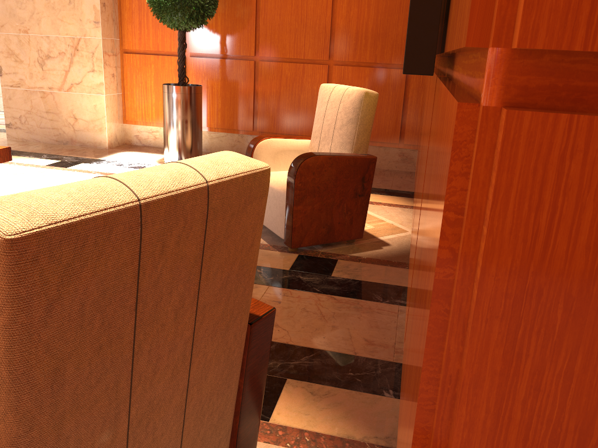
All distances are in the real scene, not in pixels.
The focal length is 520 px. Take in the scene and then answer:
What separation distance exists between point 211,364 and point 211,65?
4.99 meters

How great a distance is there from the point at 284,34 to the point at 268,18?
0.24 metres

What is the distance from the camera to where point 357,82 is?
5.34 metres

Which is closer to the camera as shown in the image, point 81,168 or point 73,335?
point 73,335

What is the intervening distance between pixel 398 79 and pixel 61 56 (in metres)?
3.65

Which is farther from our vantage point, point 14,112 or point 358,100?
point 14,112

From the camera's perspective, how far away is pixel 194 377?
1.02 m

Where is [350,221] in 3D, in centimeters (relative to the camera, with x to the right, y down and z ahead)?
(32, 11, 321)

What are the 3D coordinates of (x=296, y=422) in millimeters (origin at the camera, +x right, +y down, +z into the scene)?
(-9, 715, 1689)

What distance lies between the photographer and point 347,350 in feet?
6.92

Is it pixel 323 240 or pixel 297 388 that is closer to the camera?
pixel 297 388

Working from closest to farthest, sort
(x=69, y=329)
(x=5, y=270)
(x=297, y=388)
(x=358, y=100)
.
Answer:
(x=5, y=270), (x=69, y=329), (x=297, y=388), (x=358, y=100)

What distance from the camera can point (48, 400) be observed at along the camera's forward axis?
713 millimetres

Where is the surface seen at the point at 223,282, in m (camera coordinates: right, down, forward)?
(-0.14, 0.15, 1.00)

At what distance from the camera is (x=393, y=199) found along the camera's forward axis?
4396 millimetres

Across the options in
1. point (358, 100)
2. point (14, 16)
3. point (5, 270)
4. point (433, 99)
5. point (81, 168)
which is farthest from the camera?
point (14, 16)

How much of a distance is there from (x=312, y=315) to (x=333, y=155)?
1.04 meters

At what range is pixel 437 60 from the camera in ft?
6.64

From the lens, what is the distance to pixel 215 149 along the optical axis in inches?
233

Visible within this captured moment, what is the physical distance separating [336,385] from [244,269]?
102cm

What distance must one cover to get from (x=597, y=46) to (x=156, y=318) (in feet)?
2.37

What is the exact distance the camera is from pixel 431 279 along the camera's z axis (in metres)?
0.58

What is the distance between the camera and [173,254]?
839 mm
